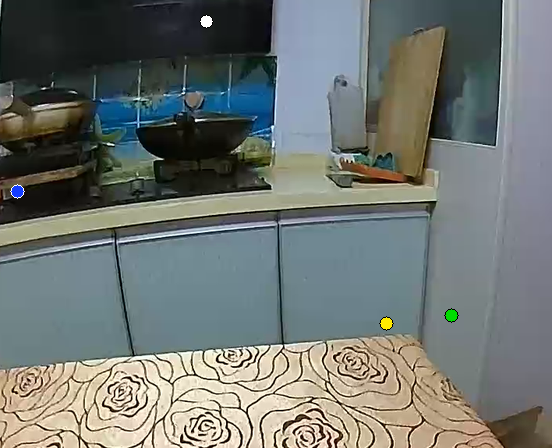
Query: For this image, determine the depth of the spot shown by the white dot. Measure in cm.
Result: The distance from the camera to the spot shown by the white dot is 137.5 cm.
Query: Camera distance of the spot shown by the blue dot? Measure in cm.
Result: The spot shown by the blue dot appears at a camera distance of 119.7 cm.
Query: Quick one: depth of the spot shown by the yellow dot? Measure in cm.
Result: The depth of the spot shown by the yellow dot is 119.1 cm.
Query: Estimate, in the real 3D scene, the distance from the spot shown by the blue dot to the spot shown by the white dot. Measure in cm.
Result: Going straight from the spot shown by the blue dot to the spot shown by the white dot covers 71.7 cm.
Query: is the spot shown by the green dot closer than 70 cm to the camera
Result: No.
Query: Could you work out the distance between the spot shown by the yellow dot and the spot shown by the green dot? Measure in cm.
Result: The spot shown by the green dot lies at a distance from the spot shown by the yellow dot of about 18.2 cm.
